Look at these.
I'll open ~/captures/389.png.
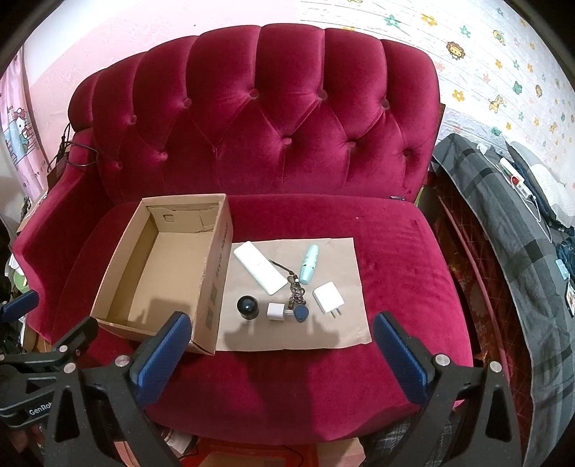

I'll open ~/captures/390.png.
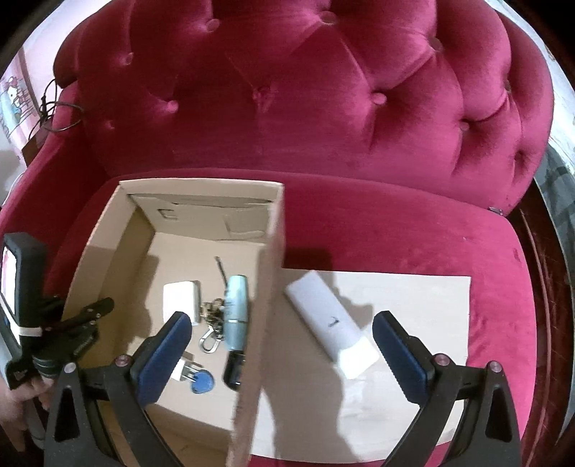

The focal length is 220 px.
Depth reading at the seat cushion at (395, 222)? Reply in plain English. Measured from the camera, the seat cushion at (395, 222) is 0.316m away.
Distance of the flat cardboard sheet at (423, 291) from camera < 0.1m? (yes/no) No
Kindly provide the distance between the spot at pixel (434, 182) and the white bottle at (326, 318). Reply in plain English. As the crow flies, the spot at pixel (434, 182) to the white bottle at (326, 318) is 0.337m.
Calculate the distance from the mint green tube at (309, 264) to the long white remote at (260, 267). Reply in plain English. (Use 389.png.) In the real scene, the mint green tube at (309, 264) and the long white remote at (260, 267) are separated by 0.101m, point to point.
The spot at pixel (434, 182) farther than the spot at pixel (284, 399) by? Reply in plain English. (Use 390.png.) The range offset of the spot at pixel (434, 182) beyond the spot at pixel (284, 399) is 0.132m.
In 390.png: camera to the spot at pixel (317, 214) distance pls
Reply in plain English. The camera is separated from the spot at pixel (317, 214) by 0.327m.
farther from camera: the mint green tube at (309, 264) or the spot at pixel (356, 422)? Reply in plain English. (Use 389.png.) Of the pair the mint green tube at (309, 264) and the spot at pixel (356, 422), the one farther out is the mint green tube at (309, 264).
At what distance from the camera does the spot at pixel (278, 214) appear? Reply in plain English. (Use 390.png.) From the lens, the spot at pixel (278, 214) is about 0.184m away.
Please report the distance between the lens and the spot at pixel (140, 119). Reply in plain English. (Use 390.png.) The depth at the spot at pixel (140, 119) is 0.320m.
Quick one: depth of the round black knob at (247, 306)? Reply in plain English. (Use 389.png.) From the lens, the round black knob at (247, 306) is about 0.380m away.
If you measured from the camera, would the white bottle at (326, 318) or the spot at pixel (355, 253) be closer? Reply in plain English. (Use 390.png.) Of the white bottle at (326, 318) and the spot at pixel (355, 253), the one in front from the camera's view is the white bottle at (326, 318).
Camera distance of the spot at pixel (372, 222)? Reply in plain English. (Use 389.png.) In camera coordinates, the spot at pixel (372, 222) has a depth of 0.552m.
